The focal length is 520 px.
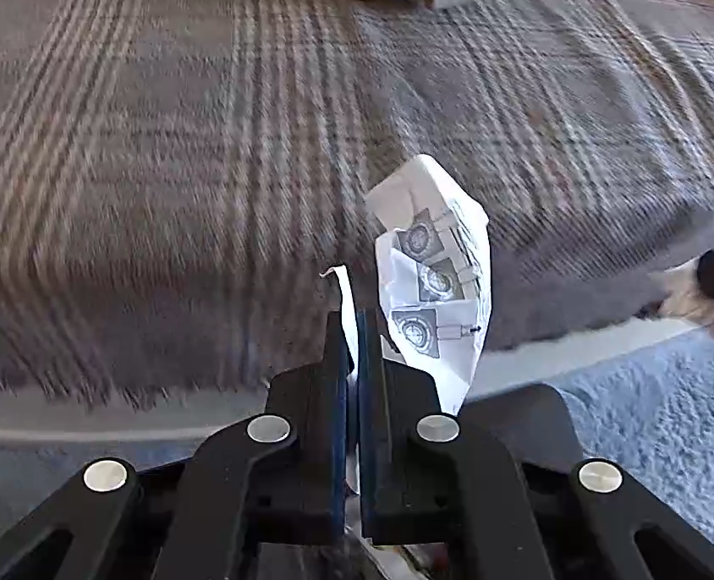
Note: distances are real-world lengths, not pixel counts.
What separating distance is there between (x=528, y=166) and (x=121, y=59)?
21.3 centimetres

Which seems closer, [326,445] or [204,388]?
[326,445]

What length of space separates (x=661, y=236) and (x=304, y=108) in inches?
7.91

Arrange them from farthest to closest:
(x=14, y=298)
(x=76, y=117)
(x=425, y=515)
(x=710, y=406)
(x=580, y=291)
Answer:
1. (x=710, y=406)
2. (x=580, y=291)
3. (x=76, y=117)
4. (x=14, y=298)
5. (x=425, y=515)

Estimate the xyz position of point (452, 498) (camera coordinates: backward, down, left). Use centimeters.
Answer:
(-7.1, 3.1, -1.4)

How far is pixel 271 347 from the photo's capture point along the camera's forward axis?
259 millimetres

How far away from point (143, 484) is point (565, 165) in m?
0.222

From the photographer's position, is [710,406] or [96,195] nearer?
[96,195]

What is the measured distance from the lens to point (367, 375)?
0.324ft

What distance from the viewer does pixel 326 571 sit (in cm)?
42.9

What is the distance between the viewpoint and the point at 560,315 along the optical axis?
317 mm

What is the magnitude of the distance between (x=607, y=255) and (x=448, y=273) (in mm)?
145

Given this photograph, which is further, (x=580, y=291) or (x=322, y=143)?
(x=580, y=291)

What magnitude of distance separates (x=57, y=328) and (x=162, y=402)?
114 millimetres

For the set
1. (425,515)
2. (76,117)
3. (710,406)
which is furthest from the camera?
(710,406)

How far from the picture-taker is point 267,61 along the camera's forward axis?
244 mm

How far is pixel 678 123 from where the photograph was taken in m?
0.262

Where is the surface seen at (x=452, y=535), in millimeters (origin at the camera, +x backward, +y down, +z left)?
(-69, 36, -13)

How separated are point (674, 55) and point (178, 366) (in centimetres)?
39.1

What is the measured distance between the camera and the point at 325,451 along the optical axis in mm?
82

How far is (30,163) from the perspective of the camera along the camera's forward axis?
0.194 m

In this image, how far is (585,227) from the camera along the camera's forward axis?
0.734 feet

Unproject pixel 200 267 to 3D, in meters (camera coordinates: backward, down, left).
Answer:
(-0.188, -0.007, 0.058)
